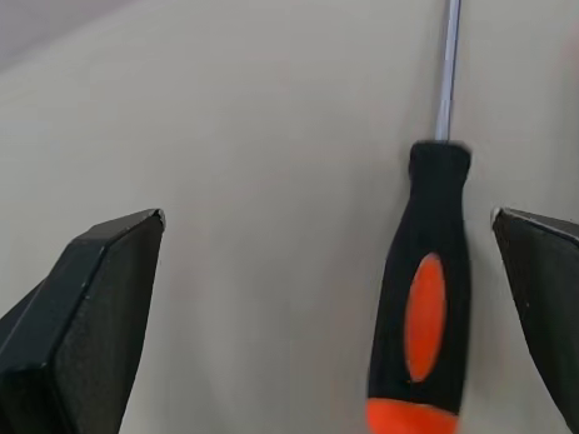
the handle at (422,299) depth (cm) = 12.5
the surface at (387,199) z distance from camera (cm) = 15.2
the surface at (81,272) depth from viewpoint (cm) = 7.0
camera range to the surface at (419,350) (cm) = 12.0
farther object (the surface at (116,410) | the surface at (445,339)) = surface at (445,339)
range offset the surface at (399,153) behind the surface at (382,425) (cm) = 3.7
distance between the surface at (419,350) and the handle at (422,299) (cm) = 1.3
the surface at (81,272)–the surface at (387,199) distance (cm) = 10.2
